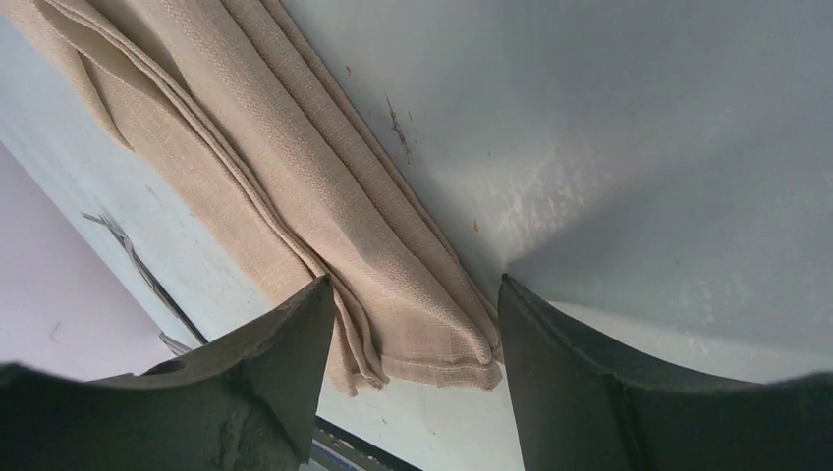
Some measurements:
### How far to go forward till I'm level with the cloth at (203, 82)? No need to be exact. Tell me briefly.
80 mm from the fingertips.

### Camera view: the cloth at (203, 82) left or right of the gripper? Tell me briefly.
Left, as far as I can tell.

